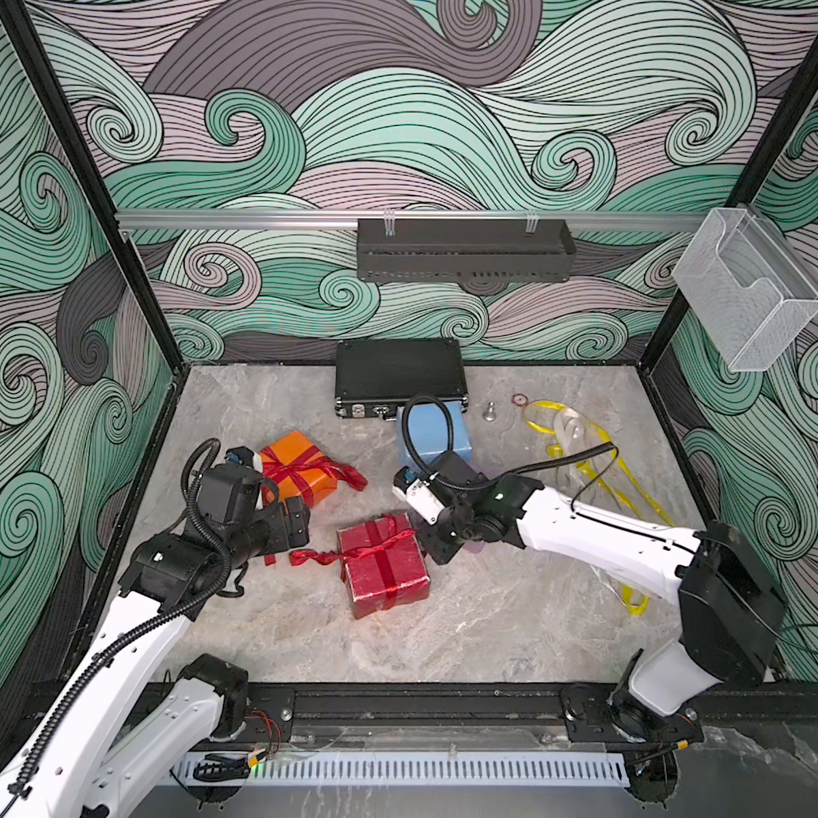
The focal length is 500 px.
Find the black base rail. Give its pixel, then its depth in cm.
(302, 703), 76.9 cm
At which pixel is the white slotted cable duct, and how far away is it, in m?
(532, 768), 0.708 m
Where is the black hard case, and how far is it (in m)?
(386, 376), 1.161 m
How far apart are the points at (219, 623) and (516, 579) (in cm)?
52.1
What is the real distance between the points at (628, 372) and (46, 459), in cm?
123.9
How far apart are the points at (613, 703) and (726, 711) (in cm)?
23.5
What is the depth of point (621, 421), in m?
1.13
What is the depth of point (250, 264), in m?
1.08
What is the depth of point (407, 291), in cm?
112.0
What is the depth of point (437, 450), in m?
0.98
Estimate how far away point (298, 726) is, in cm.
73.7
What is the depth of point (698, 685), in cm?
54.2
